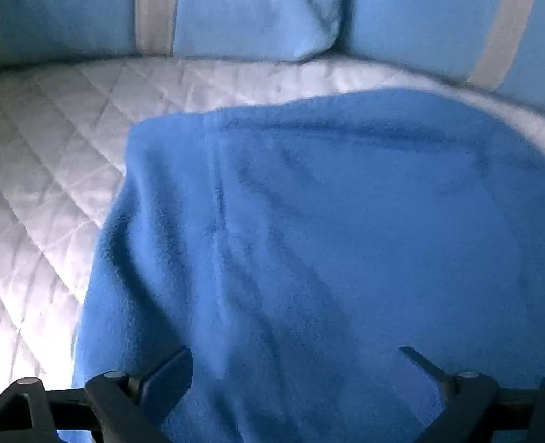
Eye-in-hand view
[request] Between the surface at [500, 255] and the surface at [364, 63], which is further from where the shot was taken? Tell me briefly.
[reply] The surface at [364, 63] is deeper.
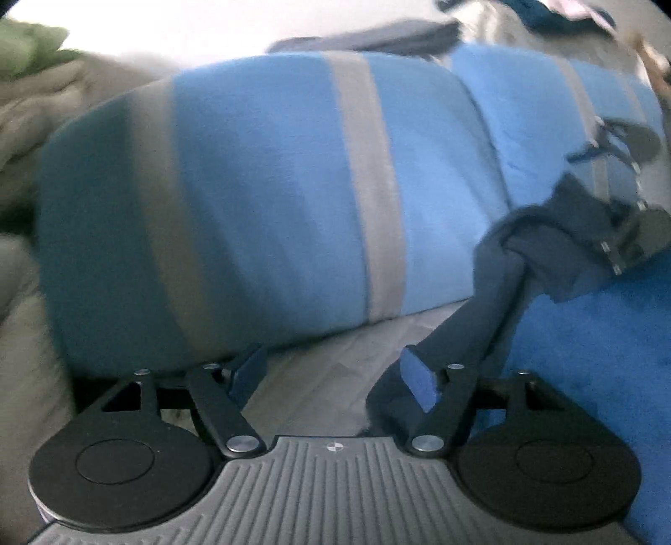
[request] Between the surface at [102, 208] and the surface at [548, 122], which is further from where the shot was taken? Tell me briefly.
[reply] The surface at [548, 122] is deeper.
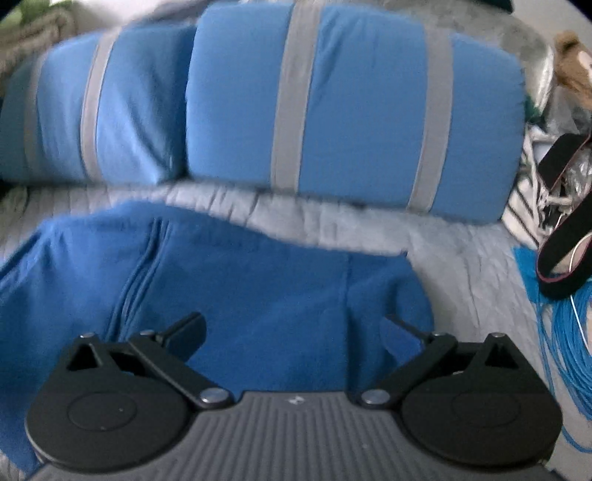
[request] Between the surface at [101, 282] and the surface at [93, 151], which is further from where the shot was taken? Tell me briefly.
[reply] The surface at [93, 151] is deeper.
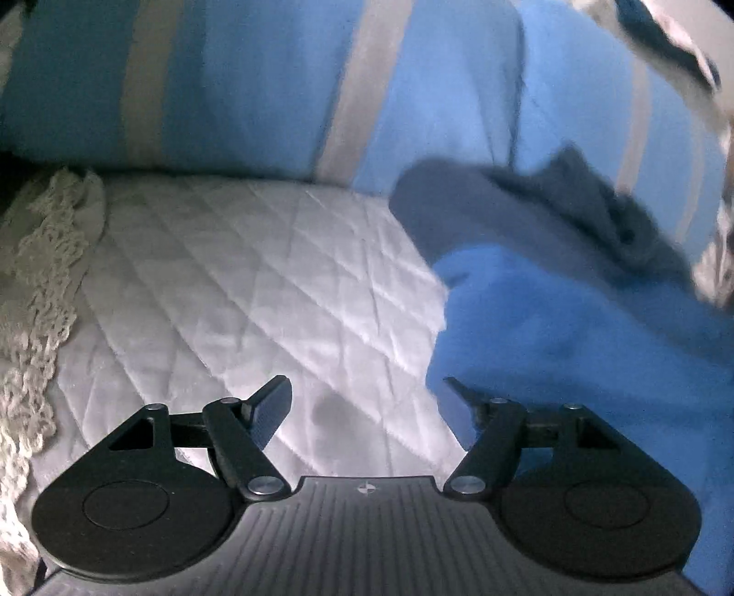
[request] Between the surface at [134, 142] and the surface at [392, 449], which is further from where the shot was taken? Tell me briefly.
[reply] The surface at [134, 142] is deeper.
